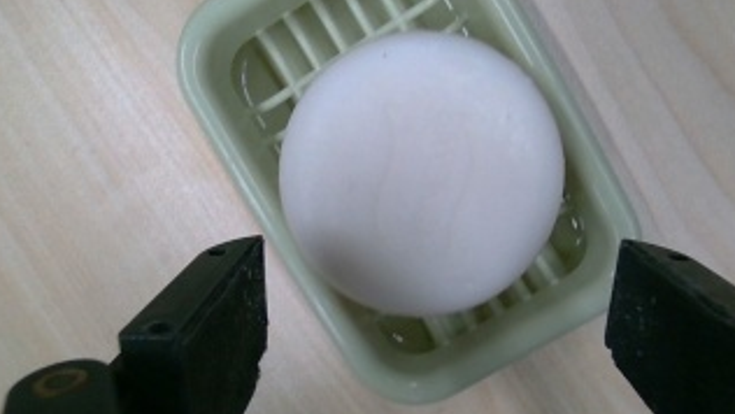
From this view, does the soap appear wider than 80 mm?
No

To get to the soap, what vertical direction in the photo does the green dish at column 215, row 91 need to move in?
Down

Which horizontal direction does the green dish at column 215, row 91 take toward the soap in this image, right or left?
Right

